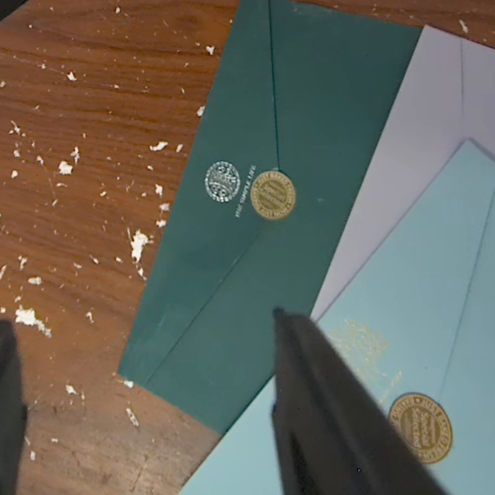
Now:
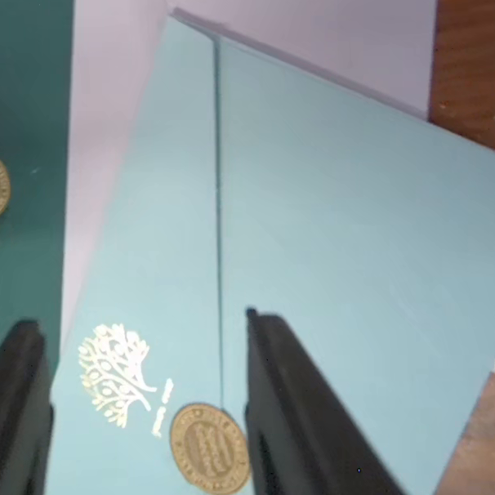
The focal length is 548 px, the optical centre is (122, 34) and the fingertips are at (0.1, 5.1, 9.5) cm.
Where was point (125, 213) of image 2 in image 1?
[395, 254]
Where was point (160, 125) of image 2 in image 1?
[442, 206]
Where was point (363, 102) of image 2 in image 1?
out of view
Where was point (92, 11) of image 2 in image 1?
[405, 116]
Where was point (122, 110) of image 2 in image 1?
[412, 186]
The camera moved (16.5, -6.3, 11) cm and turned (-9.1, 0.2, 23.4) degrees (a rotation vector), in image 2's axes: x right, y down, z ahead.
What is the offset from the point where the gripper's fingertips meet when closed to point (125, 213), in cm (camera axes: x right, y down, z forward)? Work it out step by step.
In image 1: (395, 254)
Lens distortion: small
Without the rotation = (395, 254) rotated by (9.1, -0.2, -23.4) degrees = (429, 41)
Disparity in x = 429 - 125 = 304 px
Pixels from centre = 429 - 122 = 307 px
Depth = (focal length × move right - pixels from centre × move ahead) / disparity = (548 × 16.5 - 307 × 11) / 304 = (9042 - 3377) / 304 = 5665 / 304 = 18.6 cm
Right of the camera ≈ 0.1 cm
Down from the camera ≈ 5.7 cm
Offset = (right, down, depth) - fingertips = (0.1, 5.7, 18.6) - (0.1, 5.1, 9.5) = (0.0, 0.6, 9.1) cm
Between the fingers? no
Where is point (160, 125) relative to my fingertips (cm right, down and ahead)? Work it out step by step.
In image 1: (442, 206)
Lens distortion: small
Without the rotation = (442, 206) rotated by (9.1, -0.2, -23.4) degrees = (458, -20)
Disparity in x = 458 - 160 = 298 px
Pixels from centre = 458 - 122 = 336 px
Depth = (focal length × move right - pixels from centre × move ahead) / disparity = (548 × 16.5 - 336 × 11) / 298 = (9042 - 3696) / 298 = 5346 / 298 = 17.9 cm
Right of the camera ≈ 1.2 cm
Down from the camera ≈ 2.8 cm
Offset = (right, down, depth) - fingertips = (1.2, 2.8, 17.9) - (0.1, 5.1, 9.5) = (1.1, -2.3, 8.4) cm
Between the fingers? no
